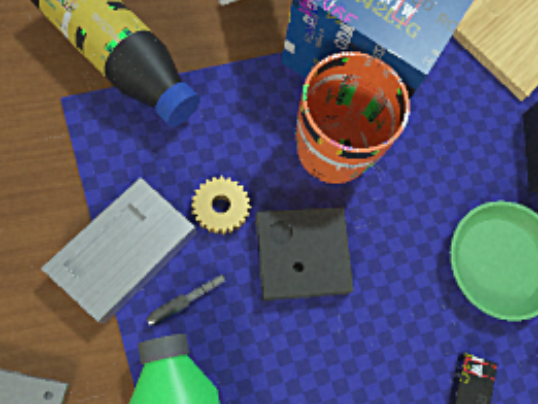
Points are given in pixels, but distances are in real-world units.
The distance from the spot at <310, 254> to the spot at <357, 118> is 0.118 m.
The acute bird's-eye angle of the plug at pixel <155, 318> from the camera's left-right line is 32 deg.
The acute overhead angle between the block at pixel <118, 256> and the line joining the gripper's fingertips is 48 deg.
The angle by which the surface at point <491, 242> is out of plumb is 90 deg.
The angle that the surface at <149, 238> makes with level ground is 1 deg.
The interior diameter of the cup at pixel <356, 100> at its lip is 0.066 m.
